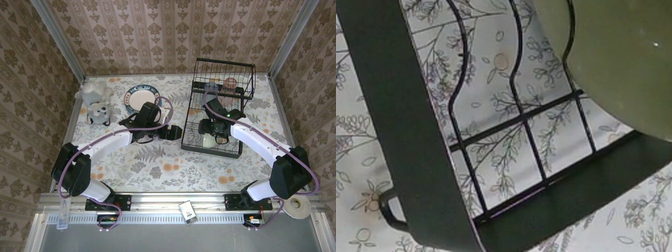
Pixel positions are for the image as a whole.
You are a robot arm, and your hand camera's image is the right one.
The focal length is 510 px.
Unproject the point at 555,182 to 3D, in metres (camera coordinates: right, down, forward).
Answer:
(0.024, 0.026, 0.241)

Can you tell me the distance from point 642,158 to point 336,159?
135mm

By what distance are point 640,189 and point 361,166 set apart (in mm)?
177

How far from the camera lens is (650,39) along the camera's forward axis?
24.5cm

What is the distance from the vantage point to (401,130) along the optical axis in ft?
0.599

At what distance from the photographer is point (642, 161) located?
0.761 feet

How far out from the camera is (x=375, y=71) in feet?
0.616

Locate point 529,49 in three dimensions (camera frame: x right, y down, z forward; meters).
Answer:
(0.014, -0.042, 0.276)

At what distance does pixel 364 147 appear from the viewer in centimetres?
21.8

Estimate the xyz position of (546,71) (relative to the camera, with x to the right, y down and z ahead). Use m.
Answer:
(0.023, -0.030, 0.282)

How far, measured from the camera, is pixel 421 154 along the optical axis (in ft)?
0.569

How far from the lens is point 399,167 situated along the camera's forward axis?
0.639 ft

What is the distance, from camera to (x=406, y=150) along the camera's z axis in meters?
0.184

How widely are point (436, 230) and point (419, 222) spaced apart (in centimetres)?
1.4

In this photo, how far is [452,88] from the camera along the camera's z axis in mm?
246

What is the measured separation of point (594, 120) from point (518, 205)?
0.097 m

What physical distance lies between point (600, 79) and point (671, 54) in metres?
0.035
